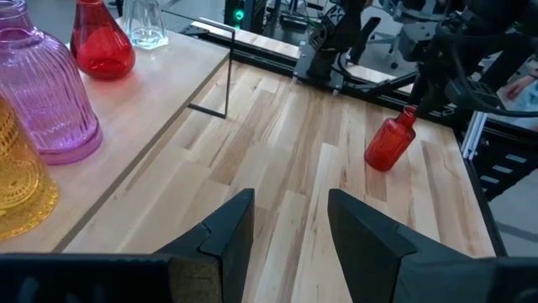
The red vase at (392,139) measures 57 millimeters across.
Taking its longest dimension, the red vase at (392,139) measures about 132 millimeters.
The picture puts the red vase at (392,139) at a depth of 482 millimeters.
